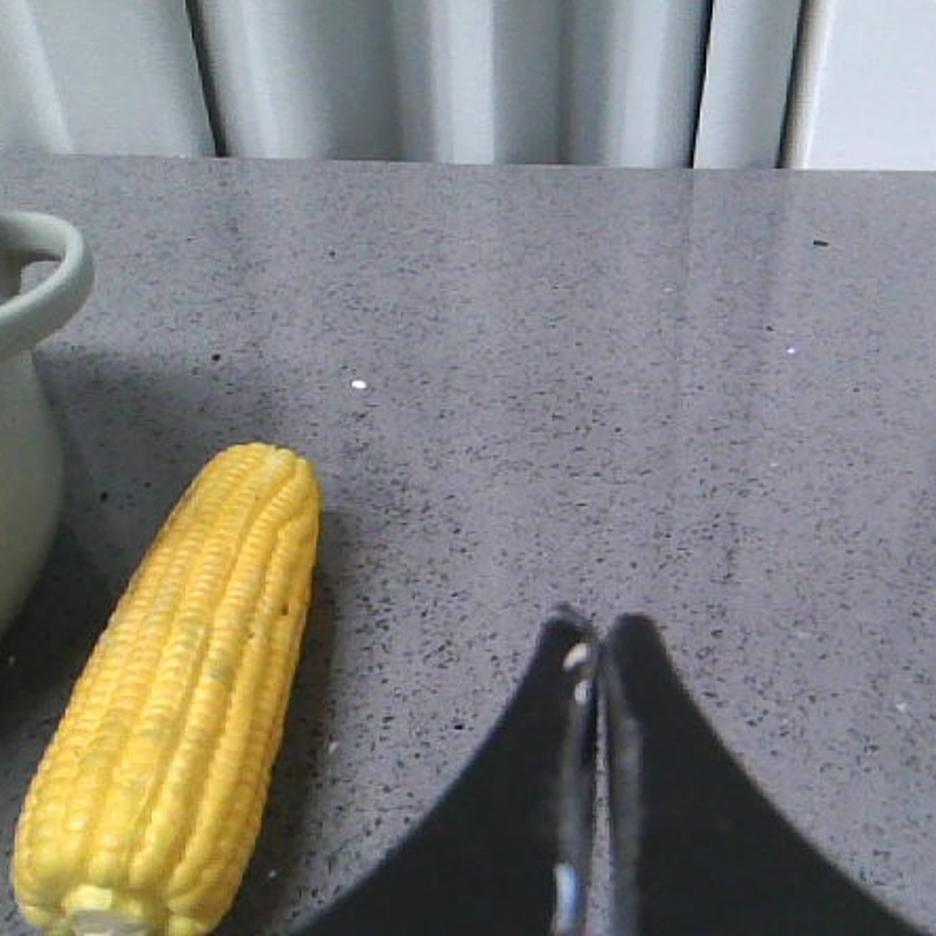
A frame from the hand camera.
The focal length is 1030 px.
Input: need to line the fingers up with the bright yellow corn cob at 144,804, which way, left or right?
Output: left
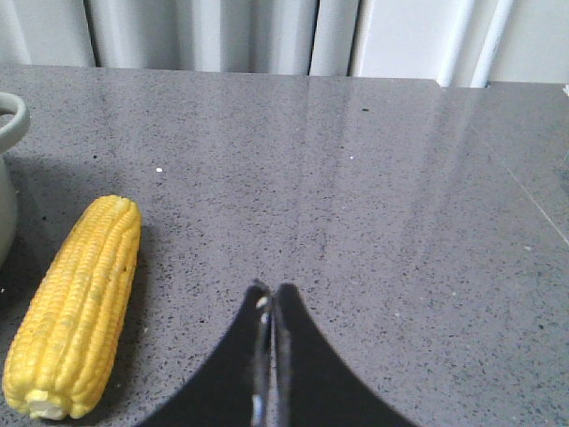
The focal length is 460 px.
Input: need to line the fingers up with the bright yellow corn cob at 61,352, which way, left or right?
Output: left
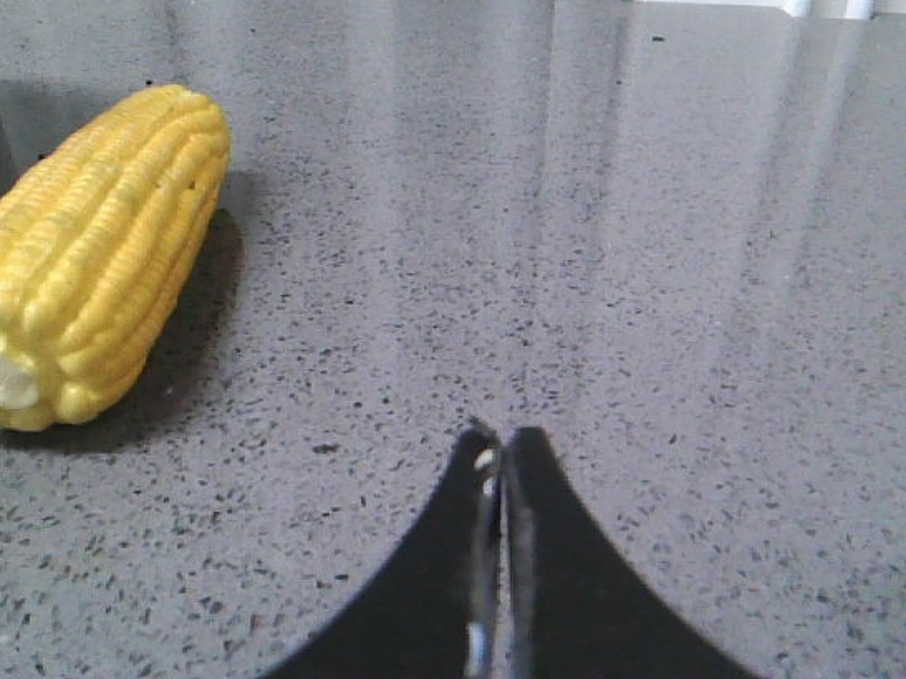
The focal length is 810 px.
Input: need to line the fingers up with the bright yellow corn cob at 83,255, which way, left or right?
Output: left
